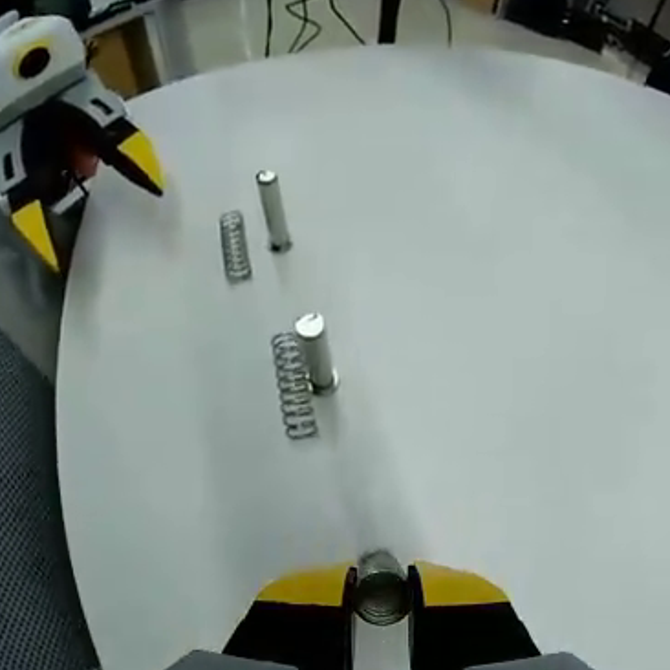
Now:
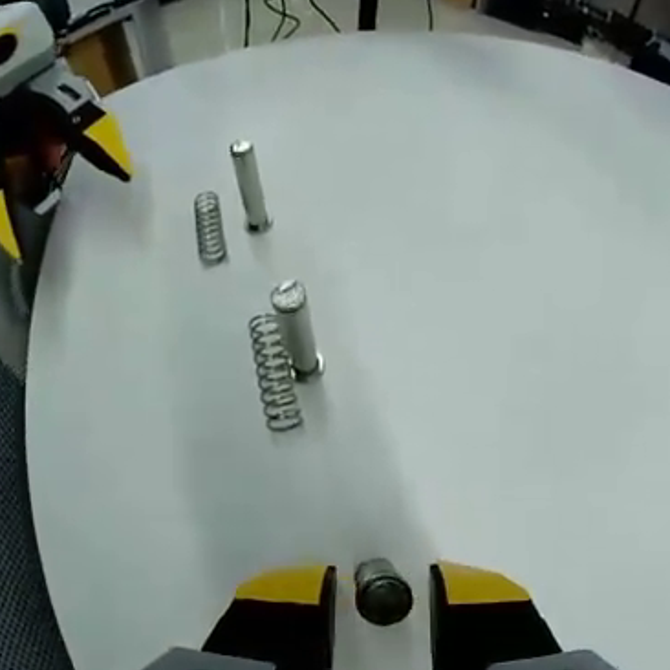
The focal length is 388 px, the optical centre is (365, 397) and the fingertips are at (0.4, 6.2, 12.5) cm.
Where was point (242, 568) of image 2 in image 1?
[262, 570]
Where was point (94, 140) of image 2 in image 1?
[127, 155]
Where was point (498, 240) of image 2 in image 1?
[505, 263]
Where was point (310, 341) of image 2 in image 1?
[327, 361]
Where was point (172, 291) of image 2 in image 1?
[198, 303]
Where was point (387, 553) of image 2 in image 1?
[389, 555]
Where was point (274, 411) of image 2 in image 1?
[292, 421]
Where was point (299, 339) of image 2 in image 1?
[317, 359]
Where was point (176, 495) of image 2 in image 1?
[201, 496]
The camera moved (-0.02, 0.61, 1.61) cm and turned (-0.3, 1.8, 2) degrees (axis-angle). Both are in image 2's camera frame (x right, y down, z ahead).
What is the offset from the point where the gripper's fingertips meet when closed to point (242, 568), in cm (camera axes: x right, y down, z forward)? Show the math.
In image 1: (262, 570)
Lens distortion: too large to triangulate
Estimated depth ≈ 14.2 cm
Right of the camera ≈ -5.0 cm
Down from the camera ≈ 7.0 cm
Offset = (right, down, depth) - fingertips = (-5.0, 7.0, 14.2) - (0.4, 6.2, 12.5) = (-5.4, 0.8, 1.7) cm
Is that point where the fingertips would close? no
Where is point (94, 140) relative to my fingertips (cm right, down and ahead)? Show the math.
In image 1: (127, 155)
Lens distortion: too large to triangulate
Estimated depth ≈ 13.8 cm
Right of the camera ≈ -15.0 cm
Down from the camera ≈ -14.3 cm
Offset = (right, down, depth) - fingertips = (-15.0, -14.3, 13.8) - (0.4, 6.2, 12.5) = (-15.4, -20.5, 1.3) cm
Is that point where the fingertips would close? no
